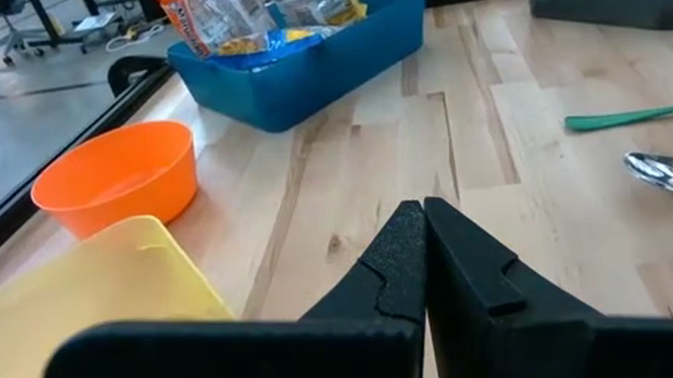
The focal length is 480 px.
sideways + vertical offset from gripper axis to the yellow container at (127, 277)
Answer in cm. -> Left by 14.7 cm, down by 10.7 cm
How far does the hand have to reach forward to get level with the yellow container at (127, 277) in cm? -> Roughly 12.2 cm
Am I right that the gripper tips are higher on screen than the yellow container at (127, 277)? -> Yes
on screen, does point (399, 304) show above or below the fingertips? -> Below
